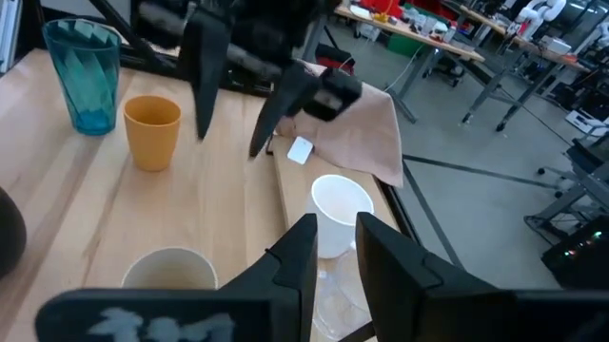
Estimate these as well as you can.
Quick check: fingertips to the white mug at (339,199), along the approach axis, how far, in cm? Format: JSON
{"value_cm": 26.2}

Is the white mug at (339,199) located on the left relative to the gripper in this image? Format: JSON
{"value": false}

